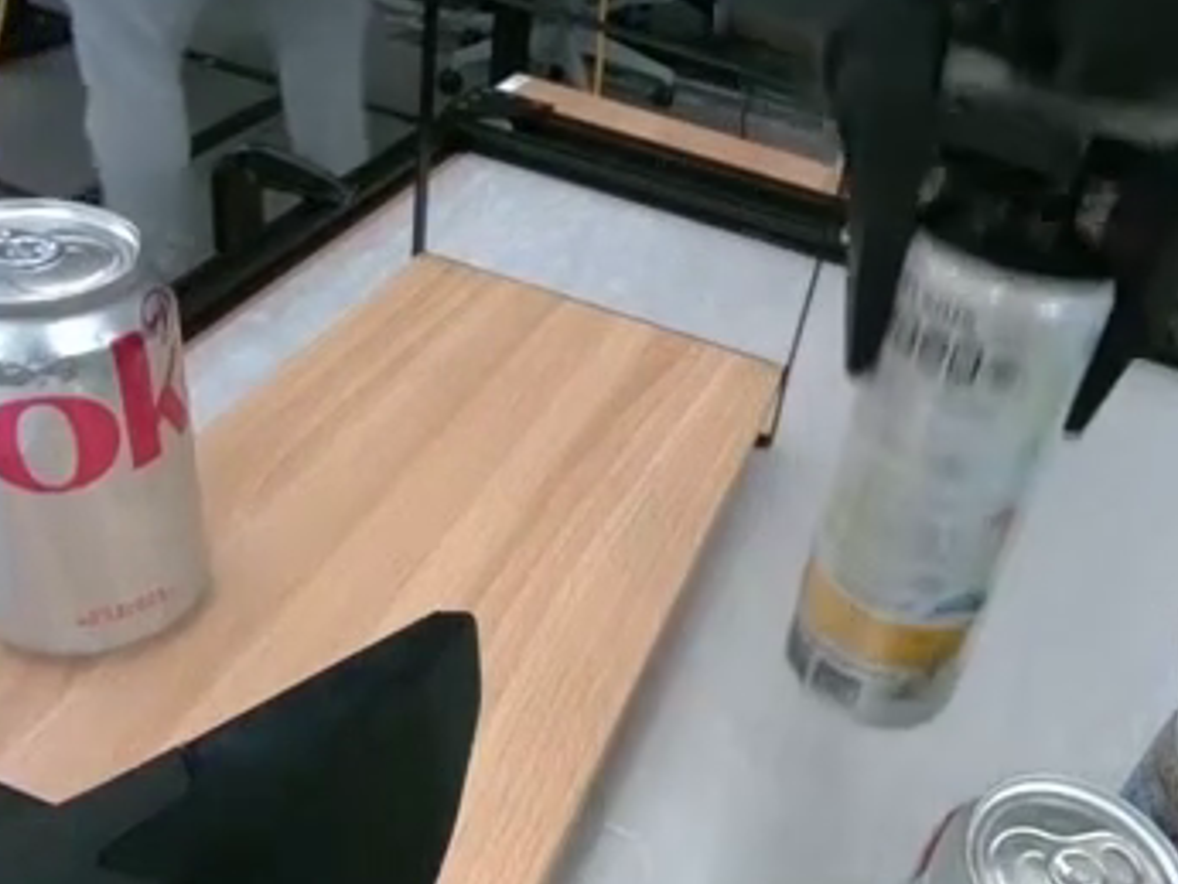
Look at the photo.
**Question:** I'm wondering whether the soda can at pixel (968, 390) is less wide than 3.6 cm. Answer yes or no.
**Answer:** No.

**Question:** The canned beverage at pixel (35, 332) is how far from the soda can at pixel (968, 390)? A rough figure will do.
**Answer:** Roughly 23 cm.

